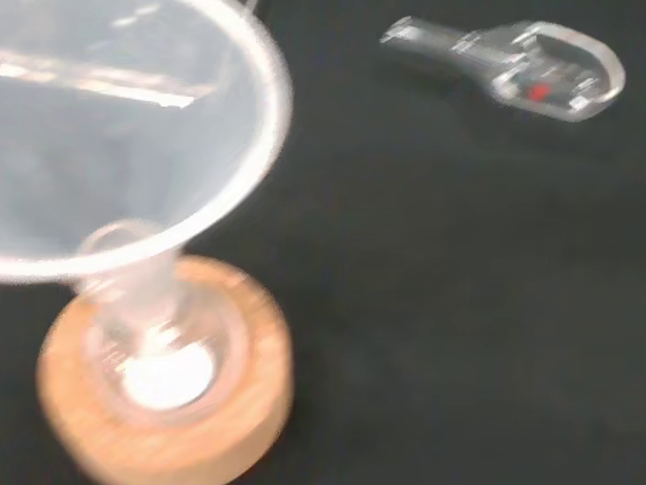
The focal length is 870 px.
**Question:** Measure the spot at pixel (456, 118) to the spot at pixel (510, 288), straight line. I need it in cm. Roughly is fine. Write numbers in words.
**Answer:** nine centimetres

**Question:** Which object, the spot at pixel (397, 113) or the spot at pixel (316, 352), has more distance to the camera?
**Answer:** the spot at pixel (397, 113)

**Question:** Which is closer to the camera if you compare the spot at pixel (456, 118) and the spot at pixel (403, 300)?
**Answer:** the spot at pixel (403, 300)

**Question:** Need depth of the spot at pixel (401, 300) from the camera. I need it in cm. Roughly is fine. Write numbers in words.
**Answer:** thirty-four centimetres

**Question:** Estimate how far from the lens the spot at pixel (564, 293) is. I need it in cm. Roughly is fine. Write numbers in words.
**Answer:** thirty-four centimetres

